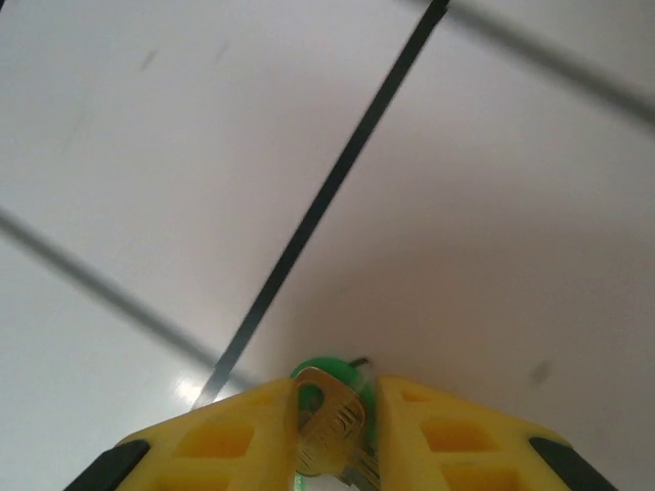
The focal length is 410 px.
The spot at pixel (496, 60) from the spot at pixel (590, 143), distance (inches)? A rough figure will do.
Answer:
1 inch
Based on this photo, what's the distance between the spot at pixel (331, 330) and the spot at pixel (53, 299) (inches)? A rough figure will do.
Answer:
3 inches
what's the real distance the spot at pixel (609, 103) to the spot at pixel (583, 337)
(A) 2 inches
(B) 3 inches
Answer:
(A) 2 inches
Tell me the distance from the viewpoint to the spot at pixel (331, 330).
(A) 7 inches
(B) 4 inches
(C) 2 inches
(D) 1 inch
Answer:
(B) 4 inches
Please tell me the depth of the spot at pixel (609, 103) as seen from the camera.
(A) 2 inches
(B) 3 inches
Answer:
(B) 3 inches
